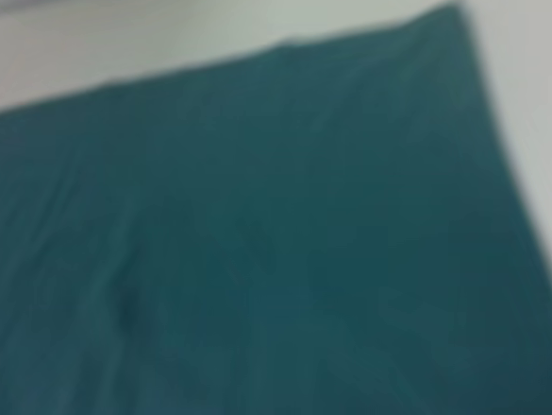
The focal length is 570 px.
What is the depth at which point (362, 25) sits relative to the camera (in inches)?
22.88

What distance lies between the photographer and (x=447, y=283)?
1.037 ft

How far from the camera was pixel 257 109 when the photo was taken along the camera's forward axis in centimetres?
50.6

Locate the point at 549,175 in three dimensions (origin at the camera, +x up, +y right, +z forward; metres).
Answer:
(0.020, 0.169, 0.357)

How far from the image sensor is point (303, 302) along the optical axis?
0.33 m

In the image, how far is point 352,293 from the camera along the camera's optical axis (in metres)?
0.33

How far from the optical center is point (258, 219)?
15.66 inches

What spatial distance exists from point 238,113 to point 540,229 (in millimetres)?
275

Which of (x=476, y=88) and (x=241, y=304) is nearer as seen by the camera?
(x=241, y=304)

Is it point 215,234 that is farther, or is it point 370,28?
point 370,28

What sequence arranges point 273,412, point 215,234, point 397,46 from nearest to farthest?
1. point 273,412
2. point 215,234
3. point 397,46

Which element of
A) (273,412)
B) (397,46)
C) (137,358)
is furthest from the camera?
(397,46)

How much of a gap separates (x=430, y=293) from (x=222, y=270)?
132 mm

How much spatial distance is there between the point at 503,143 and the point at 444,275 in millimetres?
123

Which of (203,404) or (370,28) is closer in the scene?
(203,404)

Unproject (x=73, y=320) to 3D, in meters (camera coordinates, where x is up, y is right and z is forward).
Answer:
(-0.074, -0.133, 0.375)

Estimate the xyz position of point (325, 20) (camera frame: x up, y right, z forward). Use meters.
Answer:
(0.200, 0.052, 0.616)

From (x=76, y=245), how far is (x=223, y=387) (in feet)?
0.61

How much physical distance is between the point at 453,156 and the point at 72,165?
0.33 metres

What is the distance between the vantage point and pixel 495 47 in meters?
0.48

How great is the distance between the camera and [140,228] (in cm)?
42.6

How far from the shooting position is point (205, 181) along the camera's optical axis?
1.465 feet

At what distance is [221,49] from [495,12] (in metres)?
0.28
